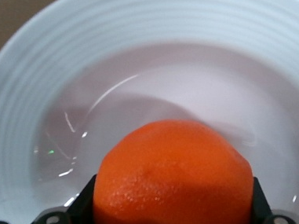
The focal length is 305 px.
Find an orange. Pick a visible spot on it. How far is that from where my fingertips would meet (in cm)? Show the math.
Where the fingertips would meet: at (175, 199), depth ≈ 16.4 cm
Orange: at (173, 191), depth ≈ 11.1 cm
Ahead = object depth - fingertip depth = 11.1 - 16.4 = -5.3 cm
Right of the fingertips ≈ 0.3 cm
Down from the fingertips ≈ -2.3 cm
Distance = sqrt(ahead^2 + right^2 + down^2) = sqrt((-5.3)^2 + 0.3^2 + (-2.3)^2) = 5.8 cm
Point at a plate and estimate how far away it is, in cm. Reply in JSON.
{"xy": [200, 26], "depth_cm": 14.4}
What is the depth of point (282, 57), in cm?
14.5
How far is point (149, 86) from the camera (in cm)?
15.9
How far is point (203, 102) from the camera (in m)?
0.160
